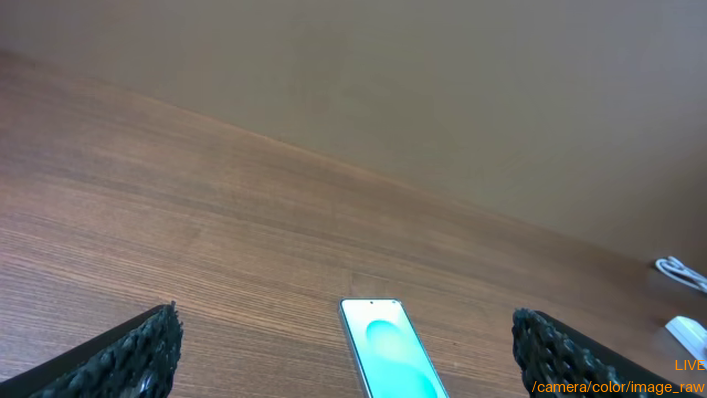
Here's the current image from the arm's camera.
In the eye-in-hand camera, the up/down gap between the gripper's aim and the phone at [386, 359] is 180 mm down.
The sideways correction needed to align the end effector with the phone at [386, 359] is 27 mm right.
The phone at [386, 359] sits 300 mm from the camera.
